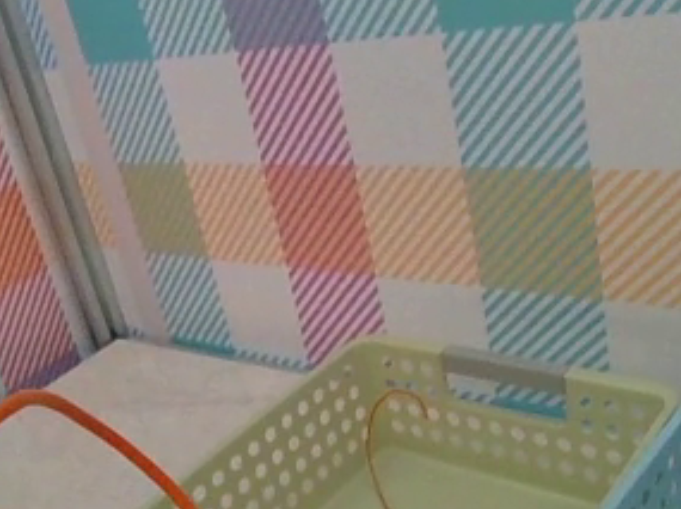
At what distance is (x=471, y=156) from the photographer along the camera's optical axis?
610 mm

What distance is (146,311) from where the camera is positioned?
2.933ft

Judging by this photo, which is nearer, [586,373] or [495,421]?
[586,373]

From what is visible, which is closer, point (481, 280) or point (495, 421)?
point (495, 421)

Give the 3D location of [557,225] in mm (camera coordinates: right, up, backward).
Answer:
(135, 17, -594)

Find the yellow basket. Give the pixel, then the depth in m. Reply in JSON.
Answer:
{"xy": [264, 481], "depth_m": 0.541}

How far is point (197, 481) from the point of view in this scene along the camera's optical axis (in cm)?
50.4

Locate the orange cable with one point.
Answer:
(82,476)

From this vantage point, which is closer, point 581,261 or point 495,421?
point 495,421

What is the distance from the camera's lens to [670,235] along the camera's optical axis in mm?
554

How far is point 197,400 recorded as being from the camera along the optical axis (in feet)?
2.430

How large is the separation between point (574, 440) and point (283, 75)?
0.324m

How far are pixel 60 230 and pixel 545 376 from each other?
531 millimetres

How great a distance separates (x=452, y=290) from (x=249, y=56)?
0.223 m

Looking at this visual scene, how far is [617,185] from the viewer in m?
0.560

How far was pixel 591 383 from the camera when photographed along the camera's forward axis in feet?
1.658

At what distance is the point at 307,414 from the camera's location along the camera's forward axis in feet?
1.853

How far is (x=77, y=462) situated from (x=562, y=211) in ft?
1.293

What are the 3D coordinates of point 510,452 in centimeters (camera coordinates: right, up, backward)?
(10.0, -11.8, -55.8)
